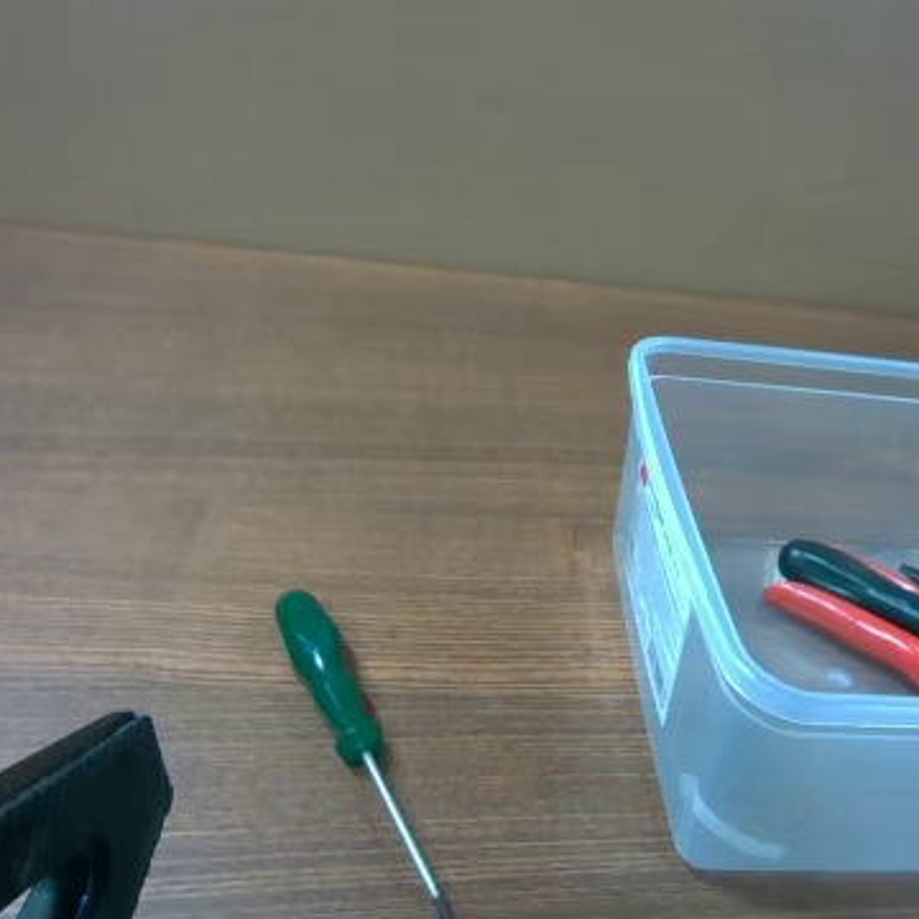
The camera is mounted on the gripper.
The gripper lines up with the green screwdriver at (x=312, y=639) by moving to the left.
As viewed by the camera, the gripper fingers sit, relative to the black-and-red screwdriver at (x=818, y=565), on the left.
